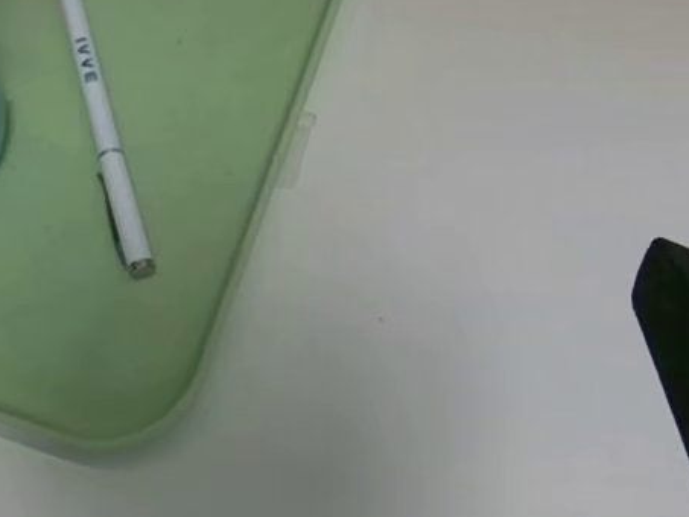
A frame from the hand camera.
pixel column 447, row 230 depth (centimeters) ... 33.7
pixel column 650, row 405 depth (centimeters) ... 31.4
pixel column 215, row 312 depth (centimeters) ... 32.3
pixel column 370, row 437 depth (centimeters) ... 31.0
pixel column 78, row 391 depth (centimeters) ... 31.3
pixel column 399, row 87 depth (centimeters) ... 36.0
